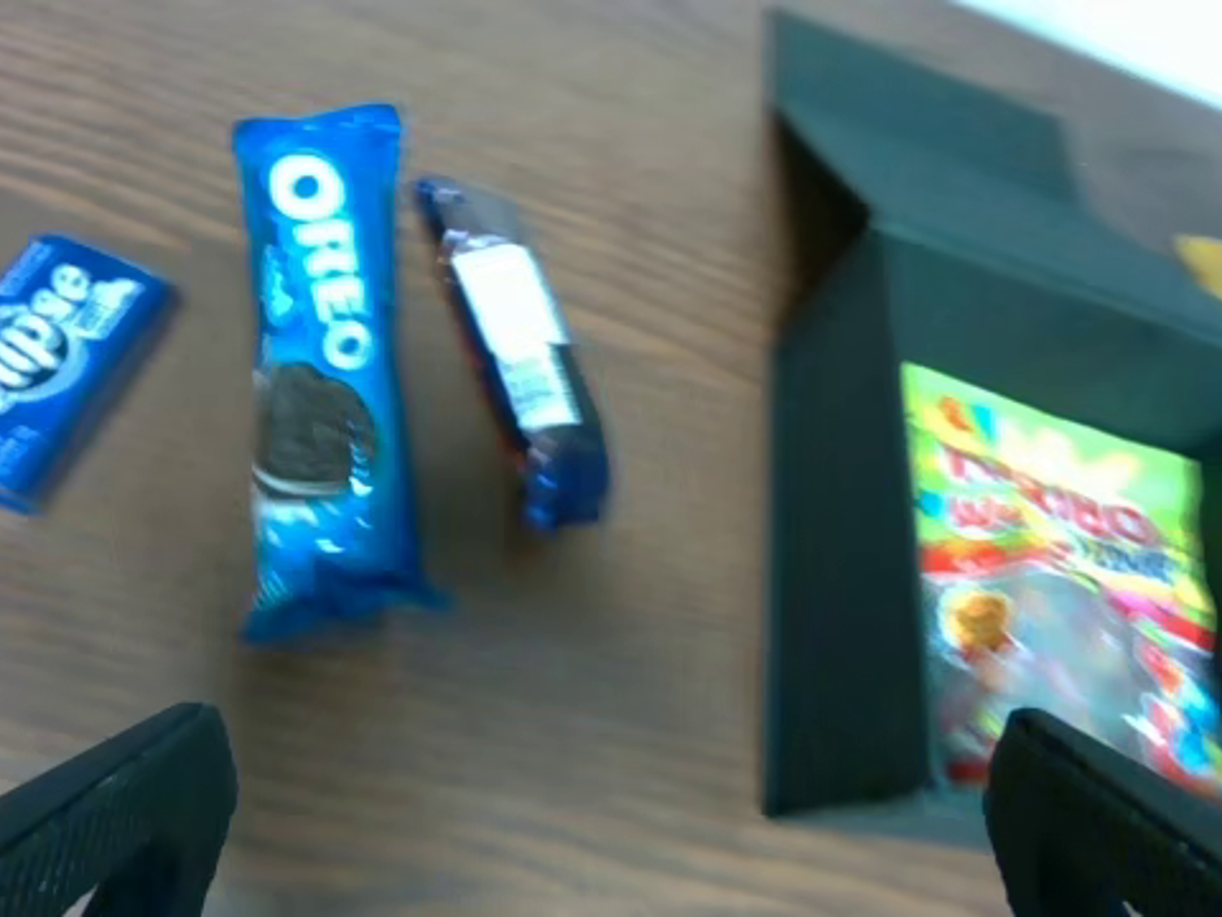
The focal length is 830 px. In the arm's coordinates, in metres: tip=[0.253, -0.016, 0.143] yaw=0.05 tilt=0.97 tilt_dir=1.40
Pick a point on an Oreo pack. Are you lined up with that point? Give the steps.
Oreo pack: at (319, 164)
Where the gripper would land if lowered straight down: (424, 830)
Offset right in the picture ≈ -0.059 m
Offset up in the picture ≈ 0.194 m
Picture right, in the arm's axes = (cos(yaw), sin(yaw)) = (cos(0.05), sin(0.05)) = (0.999, 0.050)
Picture up, in the arm's axes = (-sin(yaw), cos(yaw)) = (-0.050, 0.999)
Move = offset right × picture right + offset up × picture up = -0.059 × (0.999, 0.050) + 0.194 × (-0.050, 0.999) = (-0.069, 0.191) m
New position = tip + move = (0.253, -0.016) + (-0.069, 0.191) = (0.184, 0.175) m
Distance to move = √((-0.069)² + 0.191²) = 0.203 m
Lined up (within 0.02 m)? 0.203 ≥ 0.02, so no
